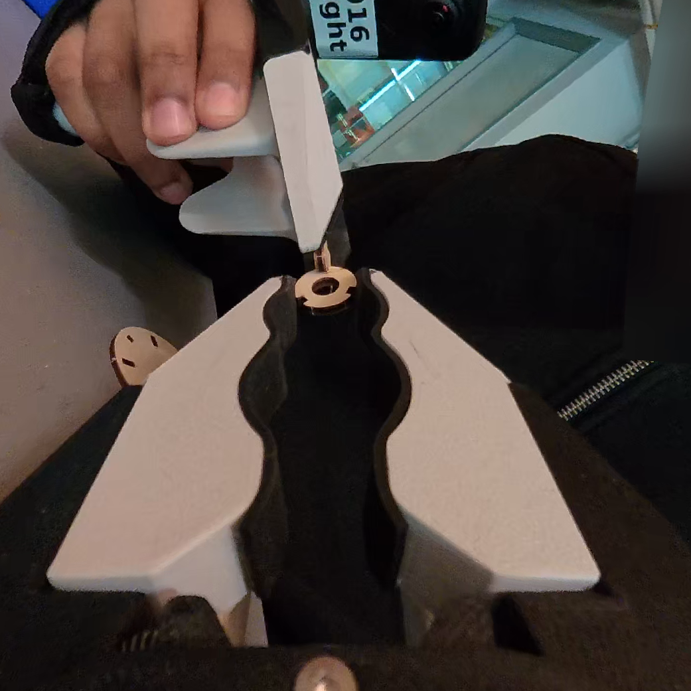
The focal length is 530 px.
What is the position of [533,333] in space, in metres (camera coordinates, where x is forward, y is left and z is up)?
(0.293, -0.102, 0.007)

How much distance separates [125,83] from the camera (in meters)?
0.190

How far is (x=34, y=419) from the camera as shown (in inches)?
6.17

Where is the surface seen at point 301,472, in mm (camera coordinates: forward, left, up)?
(268, 22, -63)

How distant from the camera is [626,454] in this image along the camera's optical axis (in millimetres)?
240

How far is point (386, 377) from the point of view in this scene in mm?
102

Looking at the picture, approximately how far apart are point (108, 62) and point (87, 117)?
0.081 ft

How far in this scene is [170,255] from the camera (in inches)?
12.87

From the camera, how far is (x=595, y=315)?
28.5 centimetres

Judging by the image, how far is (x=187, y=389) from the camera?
0.302ft

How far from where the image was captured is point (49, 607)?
61mm

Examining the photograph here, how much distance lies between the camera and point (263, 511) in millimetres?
73

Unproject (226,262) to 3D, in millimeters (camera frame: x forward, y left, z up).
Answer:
(357, 80, 56)
